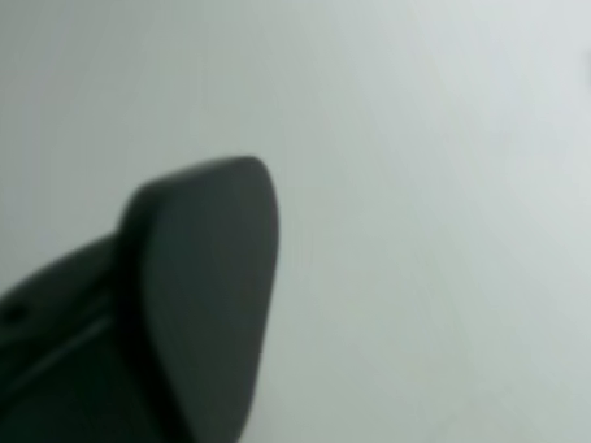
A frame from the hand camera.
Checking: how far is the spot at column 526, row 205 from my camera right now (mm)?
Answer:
238 millimetres
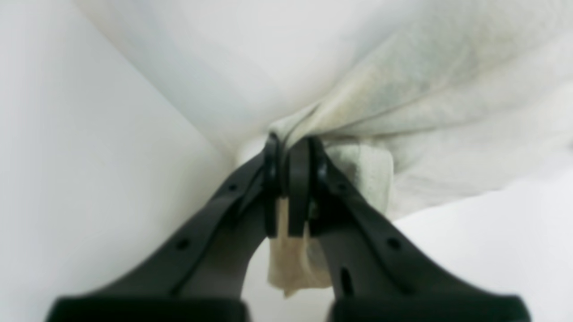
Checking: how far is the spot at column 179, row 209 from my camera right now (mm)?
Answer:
548 millimetres
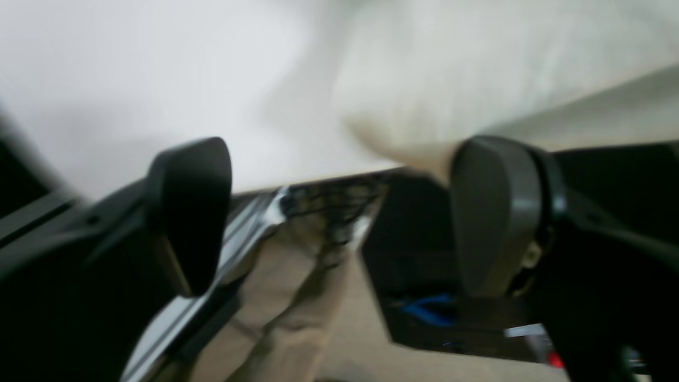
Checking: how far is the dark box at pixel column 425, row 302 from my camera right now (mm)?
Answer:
566 millimetres
